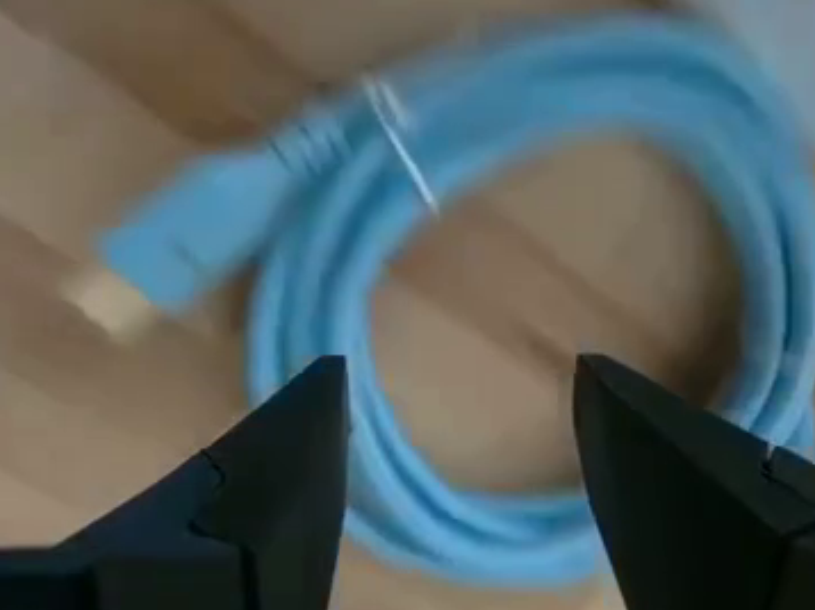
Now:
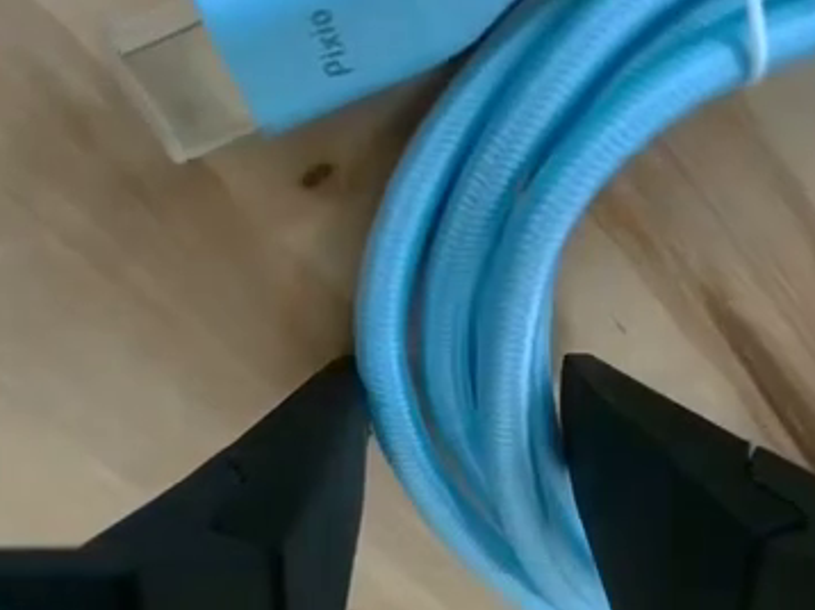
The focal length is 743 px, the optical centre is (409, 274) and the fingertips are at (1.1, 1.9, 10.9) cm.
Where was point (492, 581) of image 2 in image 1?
[415, 562]
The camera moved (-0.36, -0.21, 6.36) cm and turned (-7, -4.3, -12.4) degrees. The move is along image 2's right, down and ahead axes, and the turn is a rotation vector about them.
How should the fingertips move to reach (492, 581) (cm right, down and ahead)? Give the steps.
In image 1: (415, 562)
Lens distortion: small
With the camera's turn undone = (415, 562) rotated by (7, 4.3, 12.4) degrees = (419, 463)
Shift in y = 463 - 581 = -118 px
Pixels from centre = 463 - 274 = 189 px
Depth = (focal length · move down - pixels from centre · move ahead) / shift = (743 · (-0.21) - 189 · 6.36) / (-118) = (-156.03 - 1202.04) / (-118) = -1358.07 / (-118) = 11.5 cm
Right of the camera = (x - centre x) · depth / focal length = (492 - 409) · 11.5 / 743 = 1.3 cm
Down from the camera = (y - centre y) · depth / focal length = (581 - 274) · 11.5 / 743 = 4.8 cm
From the fingertips = (right, down, depth) - fingertips = (1.3, 4.8, 11.5) - (1.1, 1.9, 10.9) = (0.2, 2.9, 0.6) cm
Between the fingers? no
